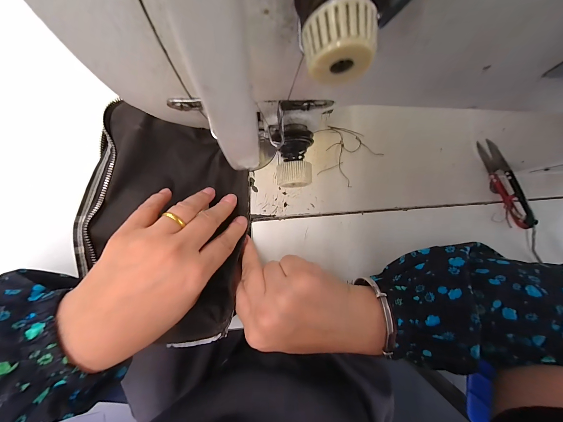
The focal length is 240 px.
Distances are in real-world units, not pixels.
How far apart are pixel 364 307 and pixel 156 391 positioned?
35.8 cm

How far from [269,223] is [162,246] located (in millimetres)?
115

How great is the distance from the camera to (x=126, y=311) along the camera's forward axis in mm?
159

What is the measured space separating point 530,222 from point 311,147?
0.250 meters

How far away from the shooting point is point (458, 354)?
175mm

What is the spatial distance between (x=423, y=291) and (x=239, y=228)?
0.170 meters

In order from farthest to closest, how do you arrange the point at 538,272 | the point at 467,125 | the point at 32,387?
1. the point at 467,125
2. the point at 538,272
3. the point at 32,387

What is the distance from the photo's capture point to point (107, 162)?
23.6 centimetres

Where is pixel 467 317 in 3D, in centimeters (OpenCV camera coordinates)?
(13.5, 7.7, 17.3)

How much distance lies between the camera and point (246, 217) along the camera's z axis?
0.255 meters

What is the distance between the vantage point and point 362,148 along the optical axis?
10.61 inches

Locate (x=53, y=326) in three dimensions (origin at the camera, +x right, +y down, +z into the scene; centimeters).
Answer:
(-14.5, 7.3, 15.0)

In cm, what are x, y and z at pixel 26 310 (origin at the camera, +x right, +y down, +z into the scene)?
(-16.7, 6.5, 15.5)

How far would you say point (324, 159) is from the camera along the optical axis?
0.871ft

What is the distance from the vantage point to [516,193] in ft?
0.839

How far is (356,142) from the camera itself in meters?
0.268

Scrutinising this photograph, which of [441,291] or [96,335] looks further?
[441,291]

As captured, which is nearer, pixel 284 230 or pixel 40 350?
pixel 40 350

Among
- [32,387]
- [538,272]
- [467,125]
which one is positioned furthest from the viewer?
[467,125]

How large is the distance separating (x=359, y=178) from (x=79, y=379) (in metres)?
0.285

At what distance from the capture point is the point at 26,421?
136 millimetres

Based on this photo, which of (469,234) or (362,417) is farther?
(469,234)

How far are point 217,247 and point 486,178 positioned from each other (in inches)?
12.06
